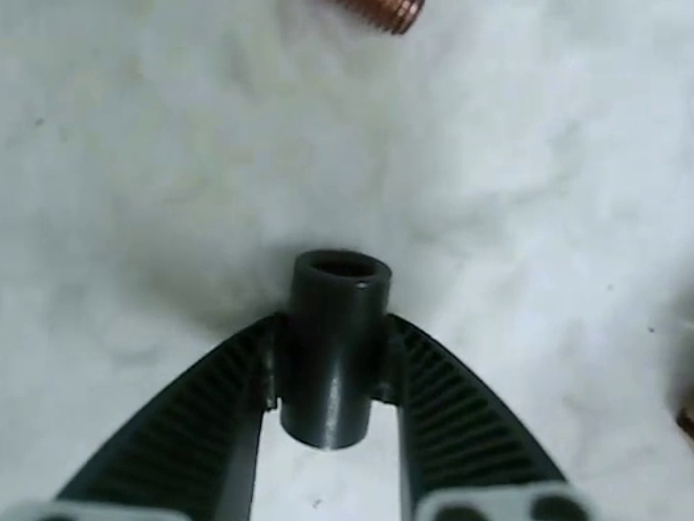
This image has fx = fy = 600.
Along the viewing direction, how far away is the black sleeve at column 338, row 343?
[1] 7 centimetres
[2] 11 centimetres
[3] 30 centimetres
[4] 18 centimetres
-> 2
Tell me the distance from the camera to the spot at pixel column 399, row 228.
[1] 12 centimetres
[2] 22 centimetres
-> 1
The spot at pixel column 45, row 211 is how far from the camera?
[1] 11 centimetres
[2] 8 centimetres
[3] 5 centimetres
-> 1
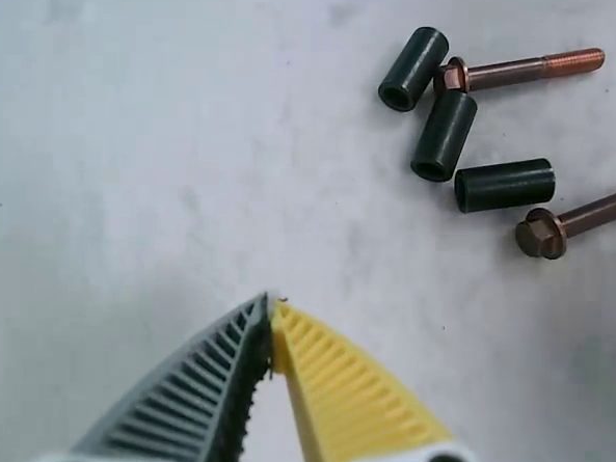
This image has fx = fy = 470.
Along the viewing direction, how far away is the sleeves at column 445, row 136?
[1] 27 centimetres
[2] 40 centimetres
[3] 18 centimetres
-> 3
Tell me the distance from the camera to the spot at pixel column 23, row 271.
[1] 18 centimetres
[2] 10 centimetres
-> 1
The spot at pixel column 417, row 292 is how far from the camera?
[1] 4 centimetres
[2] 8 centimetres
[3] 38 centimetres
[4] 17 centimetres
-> 4
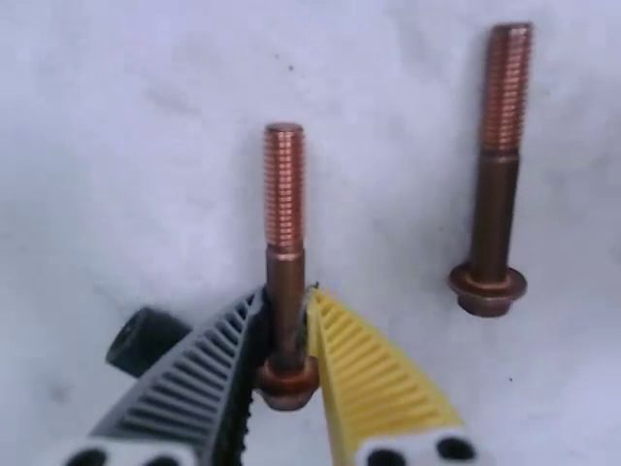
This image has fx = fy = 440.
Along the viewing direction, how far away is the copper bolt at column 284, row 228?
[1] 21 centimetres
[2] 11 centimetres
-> 2
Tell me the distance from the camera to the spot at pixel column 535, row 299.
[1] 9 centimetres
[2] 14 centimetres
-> 2
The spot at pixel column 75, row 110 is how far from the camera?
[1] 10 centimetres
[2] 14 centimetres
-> 1
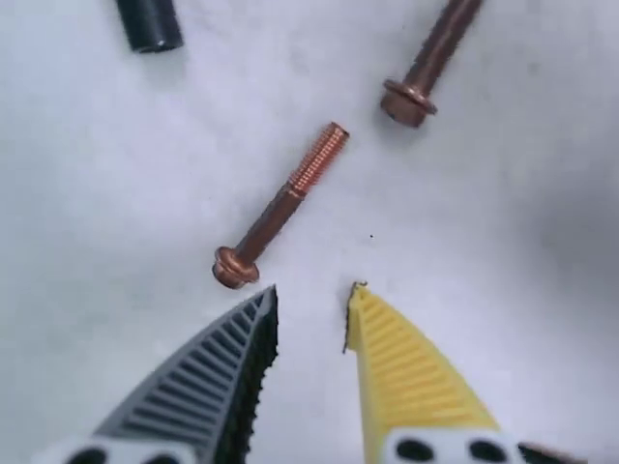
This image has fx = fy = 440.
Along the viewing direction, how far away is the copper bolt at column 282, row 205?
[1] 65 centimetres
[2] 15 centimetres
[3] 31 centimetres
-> 2
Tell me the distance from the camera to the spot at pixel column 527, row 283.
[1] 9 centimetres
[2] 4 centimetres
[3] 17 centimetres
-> 3
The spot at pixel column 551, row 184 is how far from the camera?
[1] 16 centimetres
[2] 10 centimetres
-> 1
